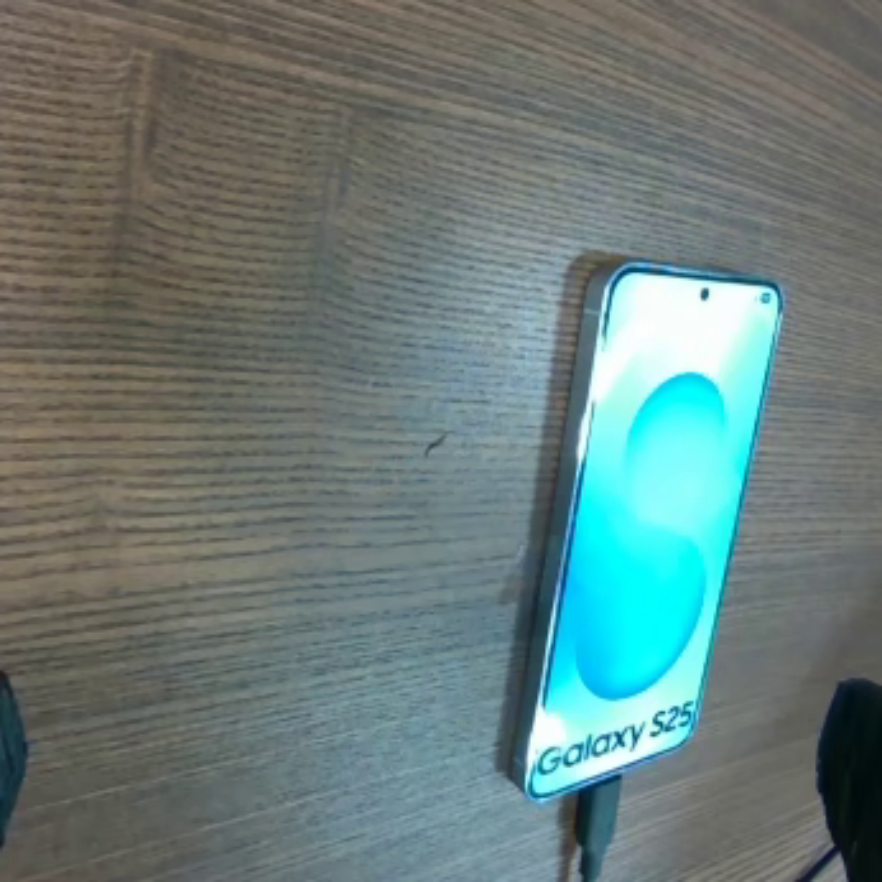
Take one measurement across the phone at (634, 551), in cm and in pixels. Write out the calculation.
Actual size ≈ 14.4 cm
Edges: (589, 781), (691, 271)
Size in the image = sqrt((691 - 589)^2 + (781 - 271)^2) = 520 px
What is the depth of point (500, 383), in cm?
18.9
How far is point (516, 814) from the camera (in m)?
0.232
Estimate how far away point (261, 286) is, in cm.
15.0
